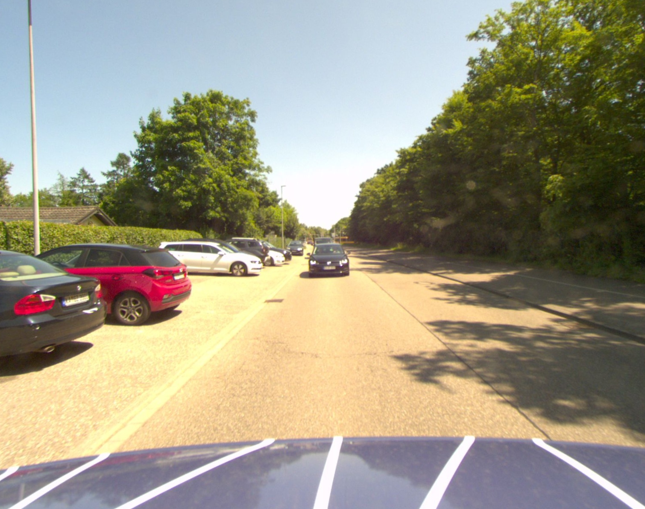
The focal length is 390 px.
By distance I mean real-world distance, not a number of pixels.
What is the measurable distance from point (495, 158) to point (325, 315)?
19.1 metres

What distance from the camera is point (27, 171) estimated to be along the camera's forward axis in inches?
418

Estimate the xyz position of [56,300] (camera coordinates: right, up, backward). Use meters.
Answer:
(-3.24, -0.56, -4.94)

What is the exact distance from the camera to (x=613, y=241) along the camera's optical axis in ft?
45.2

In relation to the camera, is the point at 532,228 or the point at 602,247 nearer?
the point at 602,247

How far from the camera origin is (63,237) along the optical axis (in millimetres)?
13547

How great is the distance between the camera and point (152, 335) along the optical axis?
7.28m

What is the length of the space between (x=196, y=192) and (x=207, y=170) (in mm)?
3251

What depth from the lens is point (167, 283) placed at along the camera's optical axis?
297 inches

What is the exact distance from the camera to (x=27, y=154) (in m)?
10.7

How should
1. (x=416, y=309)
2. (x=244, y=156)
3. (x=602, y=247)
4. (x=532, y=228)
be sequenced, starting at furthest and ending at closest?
(x=244, y=156), (x=532, y=228), (x=602, y=247), (x=416, y=309)

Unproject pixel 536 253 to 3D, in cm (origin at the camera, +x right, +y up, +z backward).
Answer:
(1016, 6, -1794)

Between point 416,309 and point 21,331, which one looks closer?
point 21,331

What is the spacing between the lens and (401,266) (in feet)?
69.8

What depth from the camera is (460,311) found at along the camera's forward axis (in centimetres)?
826

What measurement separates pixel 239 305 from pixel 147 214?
2805 cm

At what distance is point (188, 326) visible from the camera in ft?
26.4

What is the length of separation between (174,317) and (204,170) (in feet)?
85.6

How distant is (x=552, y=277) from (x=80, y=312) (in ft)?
43.4

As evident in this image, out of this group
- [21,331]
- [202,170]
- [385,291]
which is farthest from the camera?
[202,170]

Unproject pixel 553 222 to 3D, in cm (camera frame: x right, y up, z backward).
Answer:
(863, 121, -1406)

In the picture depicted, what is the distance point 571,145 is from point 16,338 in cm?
2257

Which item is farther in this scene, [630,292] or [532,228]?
[532,228]
